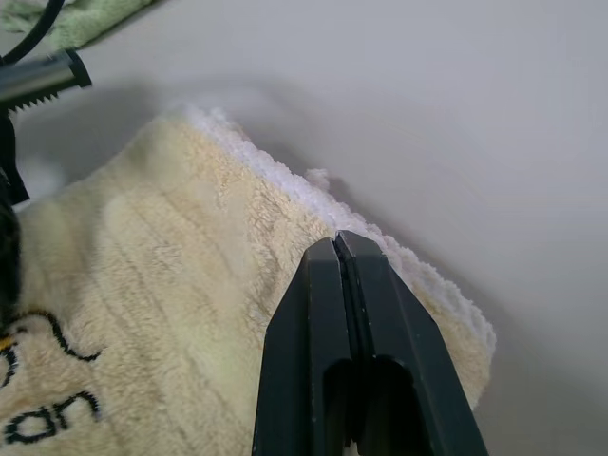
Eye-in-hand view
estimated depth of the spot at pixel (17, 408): 9.1 centimetres
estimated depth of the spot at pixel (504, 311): 11.1 centimetres
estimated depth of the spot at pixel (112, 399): 9.3 centimetres
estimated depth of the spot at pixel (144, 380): 9.4 centimetres
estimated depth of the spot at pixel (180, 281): 10.9 centimetres
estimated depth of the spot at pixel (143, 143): 14.6 centimetres
